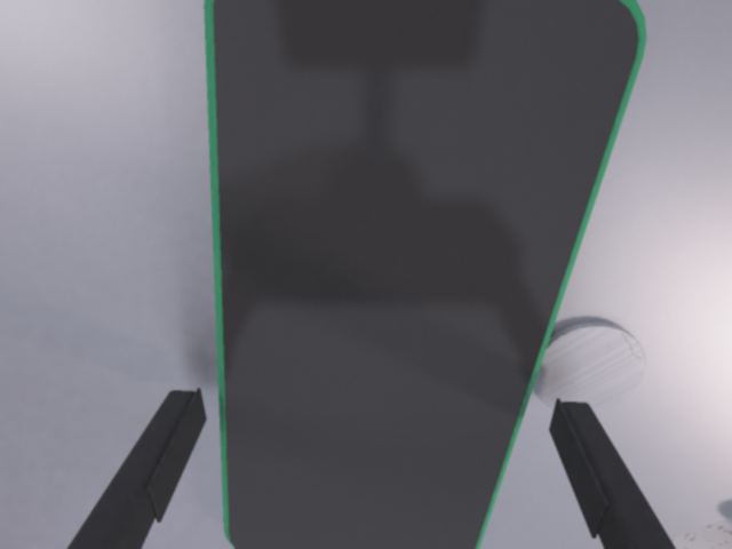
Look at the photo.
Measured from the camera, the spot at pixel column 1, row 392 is 0.122 meters away.
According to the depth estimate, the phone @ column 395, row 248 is 0.092 meters from the camera.
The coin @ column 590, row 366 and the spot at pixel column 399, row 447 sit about 0.049 meters from each other.
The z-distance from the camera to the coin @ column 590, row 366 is 0.111 meters.
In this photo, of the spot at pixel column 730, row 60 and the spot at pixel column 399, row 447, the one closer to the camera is the spot at pixel column 730, row 60.
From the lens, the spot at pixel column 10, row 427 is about 0.127 meters away.
